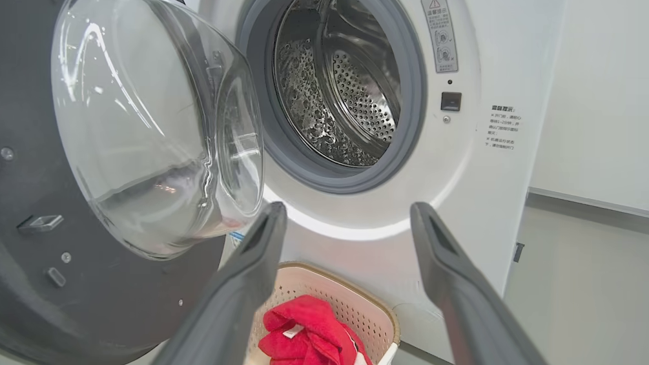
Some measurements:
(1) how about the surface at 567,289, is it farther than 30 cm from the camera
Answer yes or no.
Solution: yes
